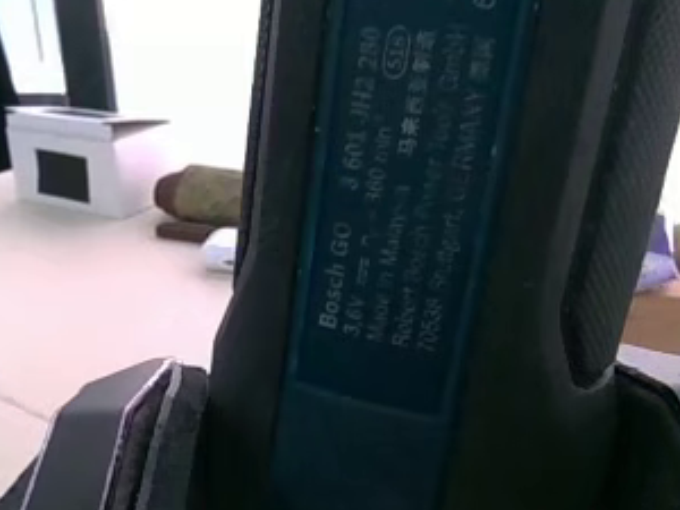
### I'd like the distance from the camera to the black barrel at (x=461, y=225).
It's roughly 0.067 m from the lens.

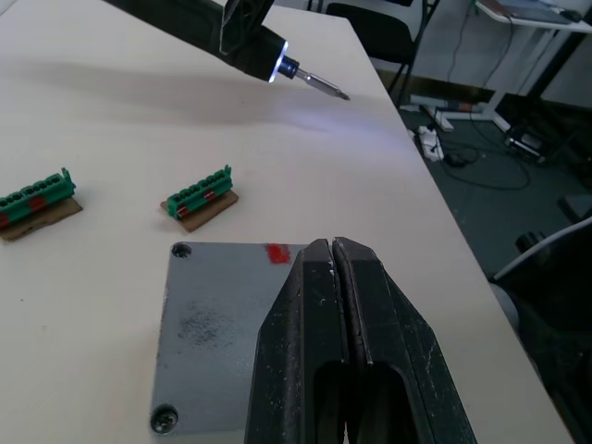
### I'd like the distance from the camera to the lid at (x=217, y=315).
It's roughly 0.123 m from the lens.

